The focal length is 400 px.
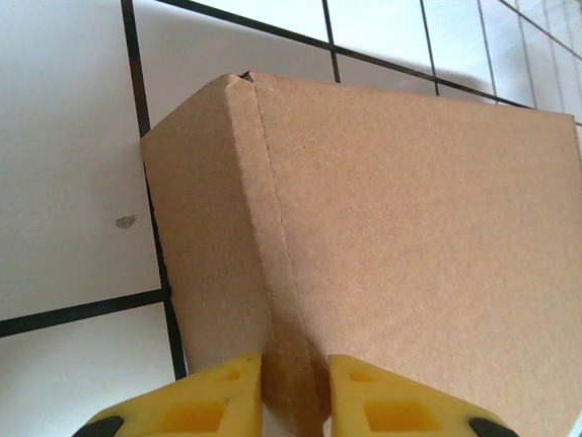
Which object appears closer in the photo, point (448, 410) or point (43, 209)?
point (448, 410)

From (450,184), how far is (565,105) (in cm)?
43.7

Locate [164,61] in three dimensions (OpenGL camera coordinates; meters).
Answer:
(-0.042, 0.053, -0.135)

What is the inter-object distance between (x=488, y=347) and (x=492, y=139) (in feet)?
0.297

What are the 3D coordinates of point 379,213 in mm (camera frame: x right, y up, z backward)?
(26, 1, -117)

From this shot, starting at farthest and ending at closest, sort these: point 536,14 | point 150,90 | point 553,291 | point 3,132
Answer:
point 536,14 > point 553,291 > point 150,90 > point 3,132

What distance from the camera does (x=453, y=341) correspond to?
0.439 ft

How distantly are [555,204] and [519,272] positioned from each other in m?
0.077

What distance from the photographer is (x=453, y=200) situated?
14.8 cm

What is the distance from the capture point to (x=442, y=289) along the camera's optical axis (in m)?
0.134

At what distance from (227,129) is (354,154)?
4.0 cm

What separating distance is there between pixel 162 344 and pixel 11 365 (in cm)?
3.8

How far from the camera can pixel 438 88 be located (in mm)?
264

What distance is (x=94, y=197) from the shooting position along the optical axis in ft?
0.374

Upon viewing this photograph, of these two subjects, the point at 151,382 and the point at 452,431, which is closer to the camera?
the point at 452,431

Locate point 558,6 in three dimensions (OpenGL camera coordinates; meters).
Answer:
(0.337, 0.267, -0.512)

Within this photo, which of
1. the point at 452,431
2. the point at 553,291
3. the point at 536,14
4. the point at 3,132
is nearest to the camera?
the point at 452,431

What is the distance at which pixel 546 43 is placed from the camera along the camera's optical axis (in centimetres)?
45.3

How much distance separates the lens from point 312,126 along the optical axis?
0.104 metres

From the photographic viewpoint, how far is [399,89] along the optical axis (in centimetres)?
23.2

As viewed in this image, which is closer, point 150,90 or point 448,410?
point 448,410

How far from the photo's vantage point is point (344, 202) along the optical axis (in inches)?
4.23

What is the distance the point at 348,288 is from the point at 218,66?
9.7cm
